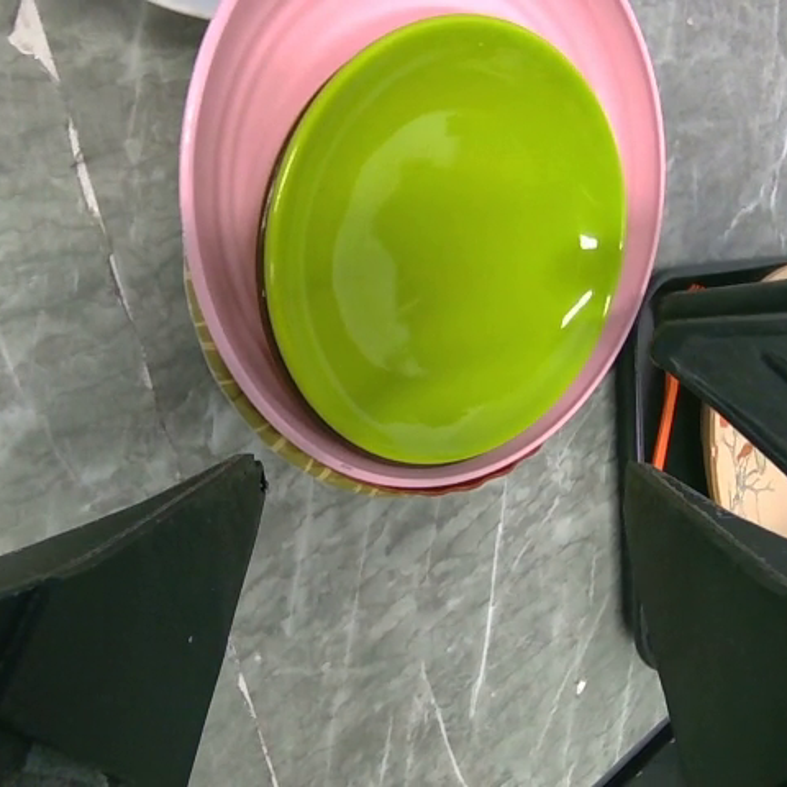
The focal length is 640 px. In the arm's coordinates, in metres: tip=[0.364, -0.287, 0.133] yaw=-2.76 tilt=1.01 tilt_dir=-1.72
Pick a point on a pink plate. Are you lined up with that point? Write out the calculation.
Pink plate: pixel (268, 53)
Going straight down, the gripper lands at: (310, 440)
Error right in the picture ≈ -0.018 m
Error up in the picture ≈ 0.110 m
Picture right, in the arm's axes = (cos(yaw), sin(yaw)) = (cos(-2.76), sin(-2.76)) = (-0.928, -0.372)
Picture up, in the arm's axes = (-sin(yaw), cos(yaw)) = (0.372, -0.928)
Move = error right · picture right + error up · picture up = -0.018 · (-0.928, -0.372) + 0.110 · (0.372, -0.928) = (0.058, -0.095) m
Goal = tip + move = (0.364, -0.287) + (0.058, -0.095) = (0.422, -0.382) m
Distance to move = √(0.058² + (-0.095)²) = 0.111 m
Lined up (within 0.02 m)? 0.111 ≥ 0.02, so no
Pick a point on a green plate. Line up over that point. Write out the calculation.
Green plate: pixel (446, 212)
Going straight down, the gripper lands at: (310, 440)
Error right in the picture ≈ 0.047 m
Error up in the picture ≈ 0.077 m
Picture right, in the arm's axes = (cos(yaw), sin(yaw)) = (cos(-2.76), sin(-2.76)) = (-0.928, -0.372)
Picture up, in the arm's axes = (-sin(yaw), cos(yaw)) = (0.372, -0.928)
Move = error right · picture right + error up · picture up = 0.047 · (-0.928, -0.372) + 0.077 · (0.372, -0.928) = (-0.015, -0.089) m
Goal = tip + move = (0.364, -0.287) + (-0.015, -0.089) = (0.349, -0.376) m
Distance to move = √((-0.015)² + (-0.089)²) = 0.090 m
Lined up to begin with (within 0.02 m)? 0.090 ≥ 0.02, so no
